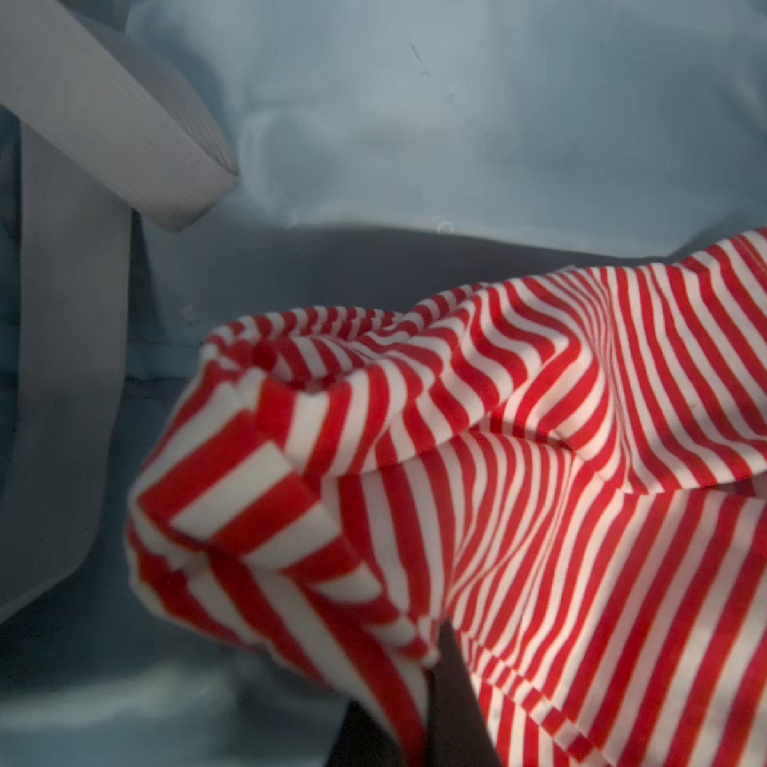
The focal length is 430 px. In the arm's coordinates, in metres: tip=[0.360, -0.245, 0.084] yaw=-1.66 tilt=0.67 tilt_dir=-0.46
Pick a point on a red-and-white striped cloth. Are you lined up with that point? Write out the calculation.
Red-and-white striped cloth: at (624, 465)
Spot straight below the gripper: (415, 636)
Gap right in the picture: about 0.073 m
Gap up in the picture: about 0.033 m
Picture right, in the arm's axes = (cos(yaw), sin(yaw)) = (cos(-1.66), sin(-1.66)) = (-0.089, -0.996)
Picture up, in the arm's axes = (-sin(yaw), cos(yaw)) = (0.996, -0.089)
Move = gap right * picture right + gap up * picture up = 0.073 * (-0.089, -0.996) + 0.033 * (0.996, -0.089) = (0.026, -0.076) m
Goal = tip + move = (0.360, -0.245) + (0.026, -0.076) = (0.386, -0.321) m
Distance to move = sqrt(0.026^2 + (-0.076)^2) = 0.080 m
Lined up (within 0.02 m)? 0.080 >= 0.02, so no
